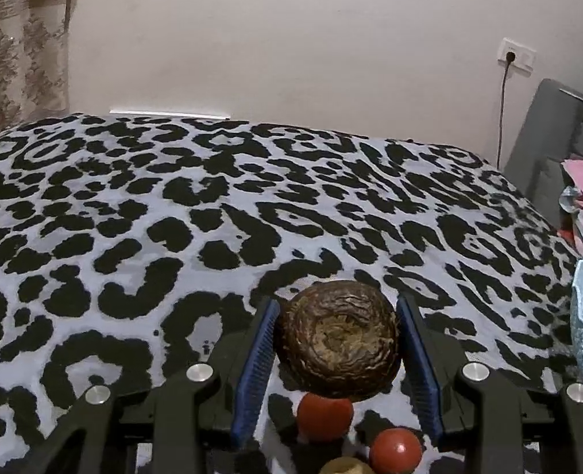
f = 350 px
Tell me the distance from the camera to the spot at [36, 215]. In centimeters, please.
24.5 centimeters
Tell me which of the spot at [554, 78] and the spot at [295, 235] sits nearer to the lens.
the spot at [295, 235]
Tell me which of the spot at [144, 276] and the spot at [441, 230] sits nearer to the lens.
the spot at [144, 276]
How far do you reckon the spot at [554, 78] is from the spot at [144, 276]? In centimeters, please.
154.7 centimeters
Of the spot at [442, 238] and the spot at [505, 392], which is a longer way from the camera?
the spot at [442, 238]
